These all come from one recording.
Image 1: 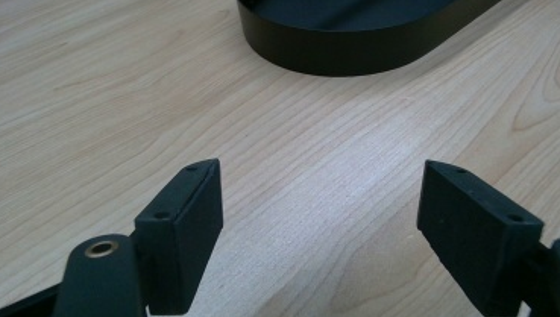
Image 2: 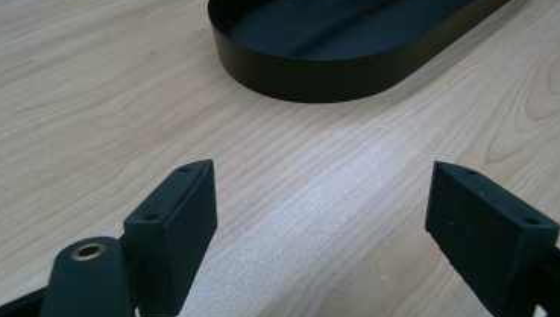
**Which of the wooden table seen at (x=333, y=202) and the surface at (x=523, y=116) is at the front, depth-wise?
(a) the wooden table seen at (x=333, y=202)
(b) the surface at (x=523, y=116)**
(a) the wooden table seen at (x=333, y=202)

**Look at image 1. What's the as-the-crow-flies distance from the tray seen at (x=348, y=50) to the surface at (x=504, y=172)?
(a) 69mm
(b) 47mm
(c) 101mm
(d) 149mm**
(c) 101mm

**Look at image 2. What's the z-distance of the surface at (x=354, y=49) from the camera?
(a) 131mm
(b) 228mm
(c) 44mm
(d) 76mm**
(b) 228mm

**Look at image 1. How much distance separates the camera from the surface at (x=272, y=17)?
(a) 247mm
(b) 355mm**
(a) 247mm

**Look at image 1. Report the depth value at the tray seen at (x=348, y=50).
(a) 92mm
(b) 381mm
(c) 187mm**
(c) 187mm

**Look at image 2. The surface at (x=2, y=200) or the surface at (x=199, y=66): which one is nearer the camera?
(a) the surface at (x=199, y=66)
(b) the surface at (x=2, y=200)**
(b) the surface at (x=2, y=200)

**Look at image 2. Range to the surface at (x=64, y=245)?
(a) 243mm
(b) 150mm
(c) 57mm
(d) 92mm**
(b) 150mm

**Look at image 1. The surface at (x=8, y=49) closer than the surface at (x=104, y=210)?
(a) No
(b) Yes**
(a) No

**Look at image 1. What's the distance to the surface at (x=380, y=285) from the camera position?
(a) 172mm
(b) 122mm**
(b) 122mm

